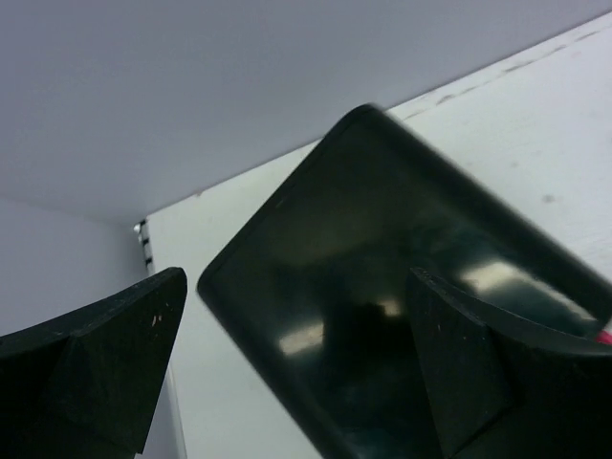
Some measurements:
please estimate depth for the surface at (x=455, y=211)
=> The depth is 21cm.
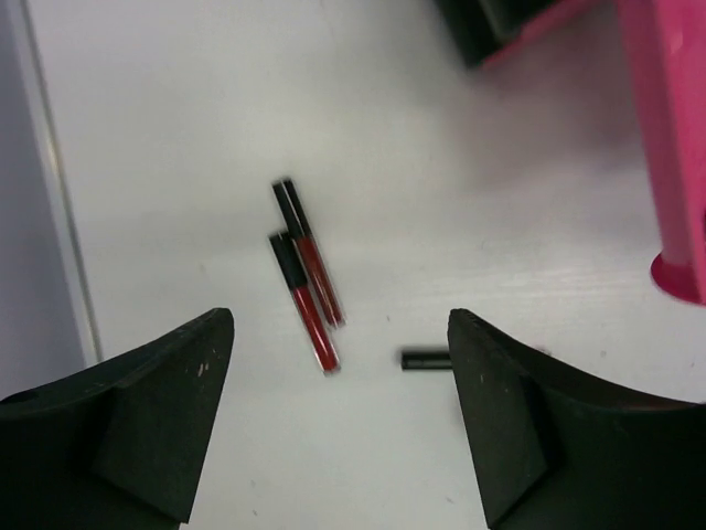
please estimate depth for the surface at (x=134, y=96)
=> The depth is 27cm.
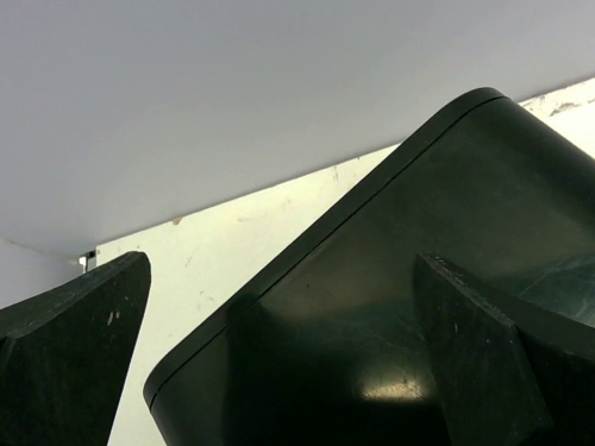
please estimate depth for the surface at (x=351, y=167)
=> The depth is 37cm.
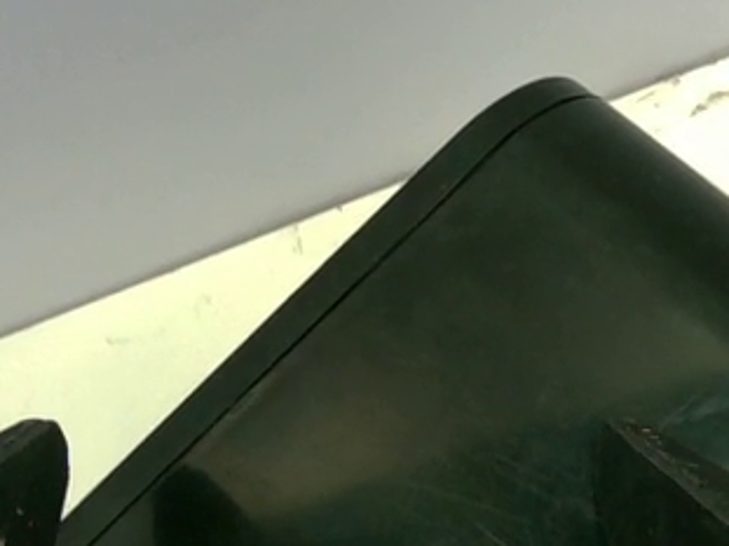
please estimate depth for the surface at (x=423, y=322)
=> The depth is 17cm.
